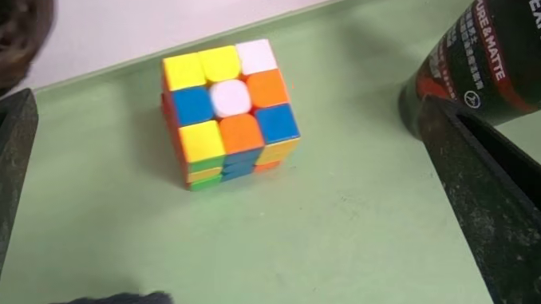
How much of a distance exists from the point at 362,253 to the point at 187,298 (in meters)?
0.098

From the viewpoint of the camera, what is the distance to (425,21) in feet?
1.157

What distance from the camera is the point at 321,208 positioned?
300mm

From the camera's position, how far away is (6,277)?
0.257 m

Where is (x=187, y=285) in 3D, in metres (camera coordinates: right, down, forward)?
(-0.045, 0.071, 0.273)

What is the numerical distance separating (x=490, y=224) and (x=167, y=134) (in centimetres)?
22.1

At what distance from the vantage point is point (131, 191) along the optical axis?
283mm

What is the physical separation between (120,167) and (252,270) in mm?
93

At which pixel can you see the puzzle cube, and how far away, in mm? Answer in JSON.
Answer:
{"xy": [230, 109], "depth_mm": 248}

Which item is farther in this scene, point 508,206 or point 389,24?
point 389,24

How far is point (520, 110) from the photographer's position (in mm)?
250

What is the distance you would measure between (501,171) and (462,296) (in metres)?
0.219

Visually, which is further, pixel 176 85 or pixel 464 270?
pixel 464 270

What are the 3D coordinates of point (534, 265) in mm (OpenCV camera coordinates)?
(41, 18, 90)

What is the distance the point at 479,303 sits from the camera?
0.980ft

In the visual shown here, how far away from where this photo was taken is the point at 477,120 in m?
0.114

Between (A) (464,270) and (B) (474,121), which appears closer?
(B) (474,121)

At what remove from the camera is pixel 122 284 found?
267 mm
